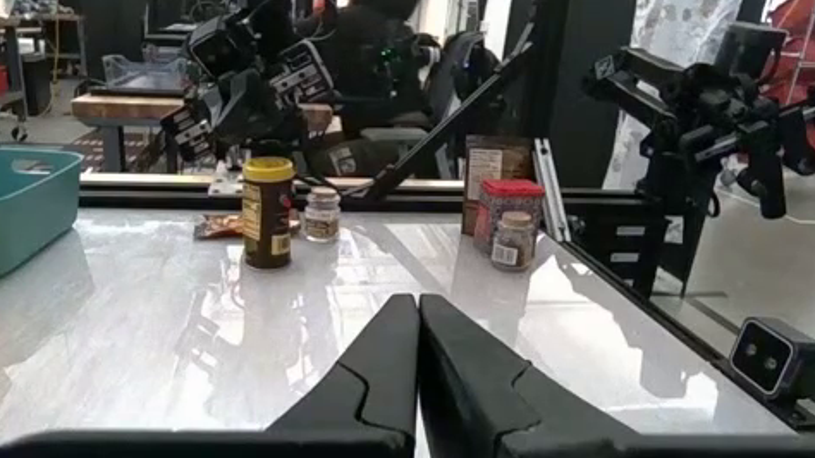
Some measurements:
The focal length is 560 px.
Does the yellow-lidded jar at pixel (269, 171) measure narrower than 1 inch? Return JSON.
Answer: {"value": false}
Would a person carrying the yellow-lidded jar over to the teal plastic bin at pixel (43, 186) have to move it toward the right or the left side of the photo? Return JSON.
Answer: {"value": "left"}
